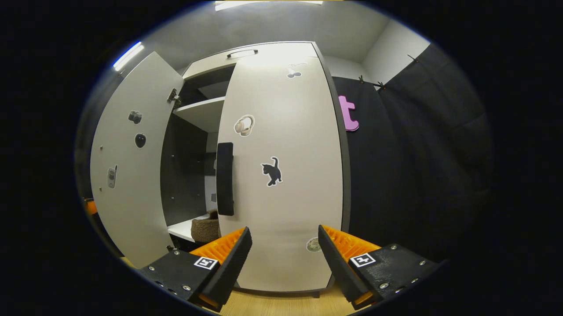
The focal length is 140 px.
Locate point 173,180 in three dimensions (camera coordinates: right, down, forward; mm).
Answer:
(-382, 74, 379)

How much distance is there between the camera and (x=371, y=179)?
0.64m

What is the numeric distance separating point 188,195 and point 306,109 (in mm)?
556

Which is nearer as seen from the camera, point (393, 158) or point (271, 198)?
point (271, 198)

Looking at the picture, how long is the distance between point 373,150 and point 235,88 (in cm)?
74.7

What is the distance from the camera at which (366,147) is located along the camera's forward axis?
0.68 metres

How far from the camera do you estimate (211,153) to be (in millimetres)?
621

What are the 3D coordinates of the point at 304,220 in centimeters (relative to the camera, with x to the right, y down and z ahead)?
(4.2, 12.6, 24.2)

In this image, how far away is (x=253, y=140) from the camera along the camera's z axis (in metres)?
0.27

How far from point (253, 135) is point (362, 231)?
761mm

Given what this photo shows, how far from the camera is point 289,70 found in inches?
11.91

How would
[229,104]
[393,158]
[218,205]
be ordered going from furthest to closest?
1. [393,158]
2. [229,104]
3. [218,205]

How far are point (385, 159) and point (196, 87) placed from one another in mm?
1034

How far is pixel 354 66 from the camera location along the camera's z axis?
1.27 metres

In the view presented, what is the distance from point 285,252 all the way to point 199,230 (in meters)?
0.20

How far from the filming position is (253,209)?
24.9 cm

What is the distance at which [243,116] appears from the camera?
282mm

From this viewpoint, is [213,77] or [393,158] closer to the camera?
[213,77]

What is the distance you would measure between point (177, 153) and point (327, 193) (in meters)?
0.51

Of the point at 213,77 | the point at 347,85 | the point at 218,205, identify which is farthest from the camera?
the point at 347,85

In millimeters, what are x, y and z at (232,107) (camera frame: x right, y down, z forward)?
(-114, -143, 289)

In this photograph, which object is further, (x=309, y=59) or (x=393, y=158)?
(x=393, y=158)

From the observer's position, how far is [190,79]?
1.193ft
